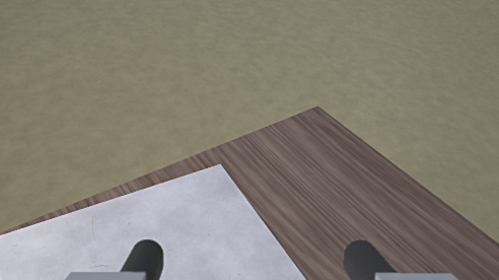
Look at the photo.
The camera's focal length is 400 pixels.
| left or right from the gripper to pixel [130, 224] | left |
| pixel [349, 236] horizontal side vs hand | right |
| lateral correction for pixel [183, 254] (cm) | 6 to the left |
